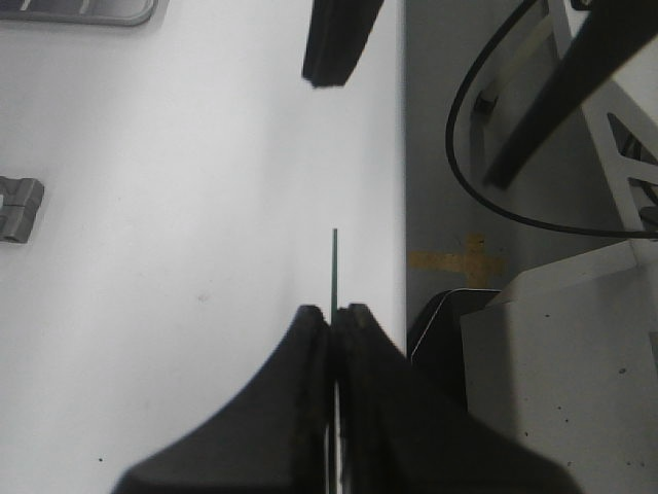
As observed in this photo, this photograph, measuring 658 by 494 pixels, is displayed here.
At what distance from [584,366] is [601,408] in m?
0.05

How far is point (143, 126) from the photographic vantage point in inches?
12.97

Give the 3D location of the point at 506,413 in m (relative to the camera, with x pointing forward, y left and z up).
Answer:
(0.681, -0.237, -0.253)

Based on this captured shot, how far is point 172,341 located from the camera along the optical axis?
0.880ft

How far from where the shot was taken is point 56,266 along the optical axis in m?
0.29

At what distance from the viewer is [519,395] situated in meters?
0.66

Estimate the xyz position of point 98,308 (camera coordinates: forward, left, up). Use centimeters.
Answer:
(27.6, 12.6, -4.6)

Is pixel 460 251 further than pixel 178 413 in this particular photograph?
Yes

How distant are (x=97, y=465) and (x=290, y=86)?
0.25 m

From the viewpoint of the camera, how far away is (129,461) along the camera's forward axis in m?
0.24

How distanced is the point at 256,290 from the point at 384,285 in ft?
0.23

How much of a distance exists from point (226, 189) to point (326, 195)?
0.201 feet

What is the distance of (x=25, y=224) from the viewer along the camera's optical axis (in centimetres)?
29.0

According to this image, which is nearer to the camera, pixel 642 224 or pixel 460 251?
pixel 642 224

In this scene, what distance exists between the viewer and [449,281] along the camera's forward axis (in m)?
1.06

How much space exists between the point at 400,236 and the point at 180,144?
151 mm

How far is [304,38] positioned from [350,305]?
0.29 meters

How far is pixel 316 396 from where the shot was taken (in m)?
0.08

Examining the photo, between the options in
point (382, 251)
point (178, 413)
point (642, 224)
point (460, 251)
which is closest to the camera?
point (178, 413)

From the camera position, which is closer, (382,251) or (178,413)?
(178,413)

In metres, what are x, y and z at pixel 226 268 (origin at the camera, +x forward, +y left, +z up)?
(0.286, 0.059, -0.025)

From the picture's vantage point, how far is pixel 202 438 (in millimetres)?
66

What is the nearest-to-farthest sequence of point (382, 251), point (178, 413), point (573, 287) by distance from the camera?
point (178, 413)
point (382, 251)
point (573, 287)
